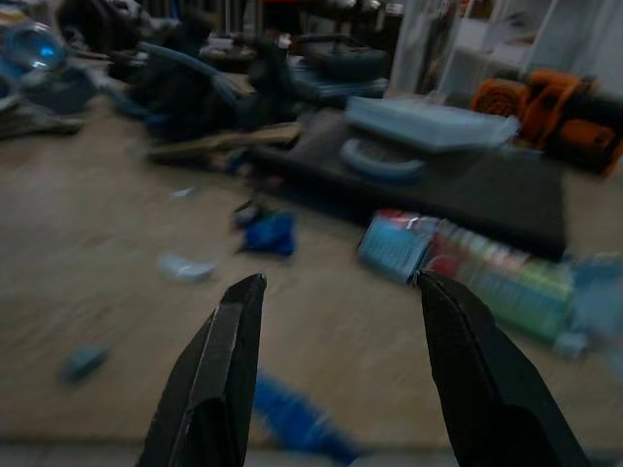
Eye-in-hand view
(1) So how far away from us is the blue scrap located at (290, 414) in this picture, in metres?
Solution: Approximately 0.199 metres
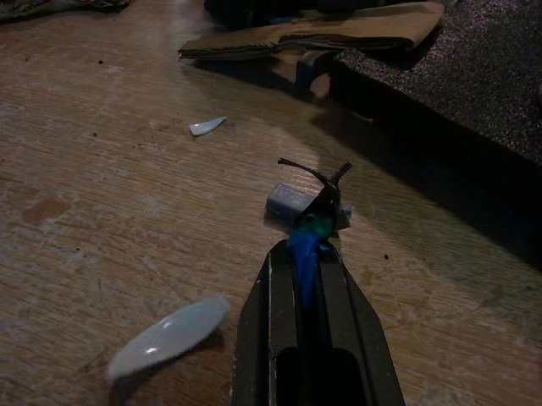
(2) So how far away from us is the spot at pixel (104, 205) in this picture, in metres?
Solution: Approximately 0.138 metres
